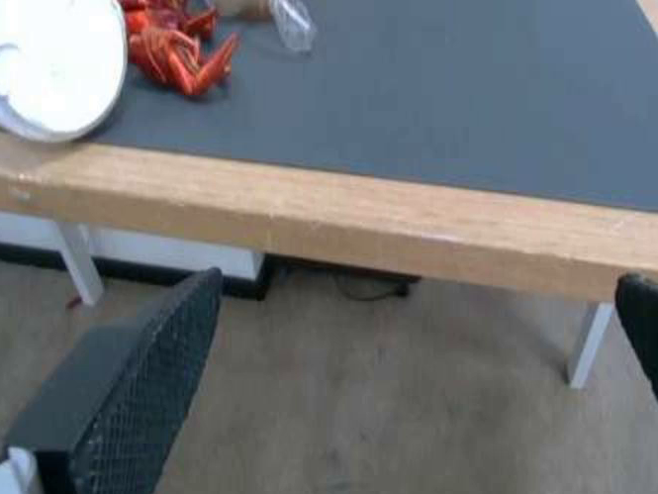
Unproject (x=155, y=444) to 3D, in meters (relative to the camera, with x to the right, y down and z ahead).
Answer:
(-0.031, 0.026, 0.088)

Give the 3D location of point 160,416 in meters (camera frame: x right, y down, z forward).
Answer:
(-0.030, 0.023, 0.089)

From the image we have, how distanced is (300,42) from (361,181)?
137mm

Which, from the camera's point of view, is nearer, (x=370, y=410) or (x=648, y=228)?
(x=648, y=228)

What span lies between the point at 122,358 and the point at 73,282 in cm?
137.8

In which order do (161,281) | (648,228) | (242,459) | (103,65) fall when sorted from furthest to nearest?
(161,281) → (242,459) → (103,65) → (648,228)

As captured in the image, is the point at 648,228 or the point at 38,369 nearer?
the point at 648,228

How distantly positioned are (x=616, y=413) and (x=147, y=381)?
1.124 meters

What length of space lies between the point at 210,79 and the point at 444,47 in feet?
0.587

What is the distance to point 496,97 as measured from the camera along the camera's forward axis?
0.314 metres

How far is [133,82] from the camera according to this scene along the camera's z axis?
353 mm

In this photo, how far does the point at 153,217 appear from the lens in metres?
0.269

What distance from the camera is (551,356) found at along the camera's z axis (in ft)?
3.528

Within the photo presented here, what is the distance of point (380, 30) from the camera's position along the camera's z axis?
39.9cm

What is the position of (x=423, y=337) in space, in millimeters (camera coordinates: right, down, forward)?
(229, 164, 1138)

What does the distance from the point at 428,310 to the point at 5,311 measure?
1053 mm

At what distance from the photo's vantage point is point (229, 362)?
1.118 m

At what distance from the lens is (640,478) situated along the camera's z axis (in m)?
0.871

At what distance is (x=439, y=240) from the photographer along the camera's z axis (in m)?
0.227

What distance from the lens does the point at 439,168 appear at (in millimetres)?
264

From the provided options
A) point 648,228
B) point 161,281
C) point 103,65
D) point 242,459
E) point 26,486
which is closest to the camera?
point 26,486

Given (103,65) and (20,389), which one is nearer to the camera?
(103,65)

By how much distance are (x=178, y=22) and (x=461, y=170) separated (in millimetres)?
238
